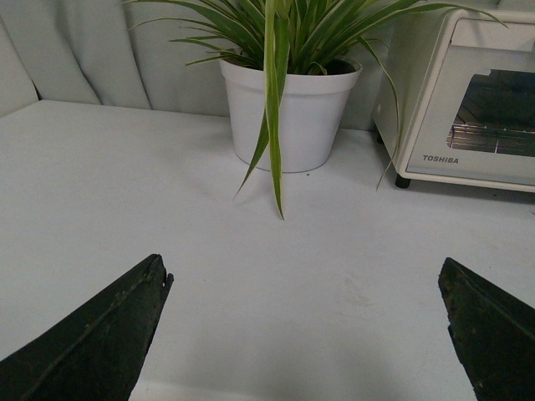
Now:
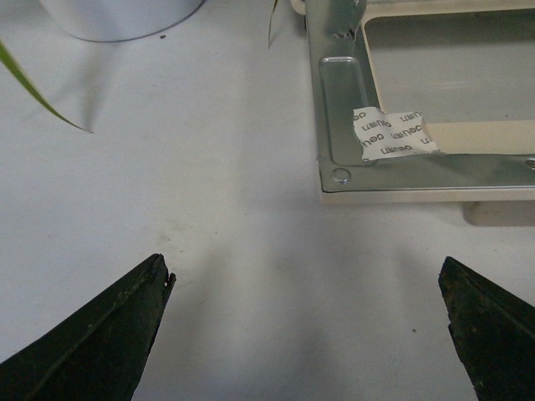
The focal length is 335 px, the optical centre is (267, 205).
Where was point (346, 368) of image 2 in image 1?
hidden
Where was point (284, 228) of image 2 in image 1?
[415, 285]
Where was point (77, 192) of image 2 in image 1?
[286, 250]
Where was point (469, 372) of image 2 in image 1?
on the gripper
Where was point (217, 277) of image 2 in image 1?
[385, 304]
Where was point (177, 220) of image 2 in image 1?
[352, 273]
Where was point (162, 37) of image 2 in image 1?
[308, 174]
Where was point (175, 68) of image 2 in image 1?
[322, 193]
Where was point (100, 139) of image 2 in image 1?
[290, 224]
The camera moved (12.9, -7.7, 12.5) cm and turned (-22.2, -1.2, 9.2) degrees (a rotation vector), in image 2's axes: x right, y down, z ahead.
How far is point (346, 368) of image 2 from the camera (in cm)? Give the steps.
Match in image 1: hidden, so can't triangulate
Estimated depth: about 13.0 cm
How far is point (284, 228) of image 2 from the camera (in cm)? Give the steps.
Match in image 1: (415, 285)
Lens distortion: small
With the camera's turn undone = (415, 285) rotated by (22.2, 1.2, -9.2) degrees = (424, 128)
Parallax in x = 424 - 284 = 140 px
Pixels from centre = 424 - 267 = 157 px
Depth = (focal length * move right - pixels from centre * move ahead) / parallax = (335 * 12.9 - 157 * 12.5) / 140 = (4321.5 - 1962.5) / 140 = 2359 / 140 = 16.9 cm
